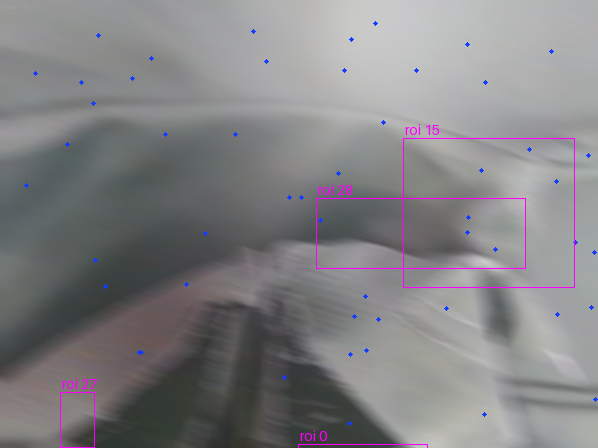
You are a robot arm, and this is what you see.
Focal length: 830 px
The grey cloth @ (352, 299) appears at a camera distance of 18 cm.
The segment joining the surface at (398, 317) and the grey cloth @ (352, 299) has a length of 1 cm.
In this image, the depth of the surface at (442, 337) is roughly 19 cm.
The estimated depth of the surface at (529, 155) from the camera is 23 cm.
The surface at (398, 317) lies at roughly 18 cm from the camera.
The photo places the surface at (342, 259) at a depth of 19 cm.
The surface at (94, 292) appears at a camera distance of 20 cm.
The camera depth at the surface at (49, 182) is 18 cm.
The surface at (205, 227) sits 21 cm from the camera.
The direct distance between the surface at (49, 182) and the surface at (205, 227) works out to 4 cm.
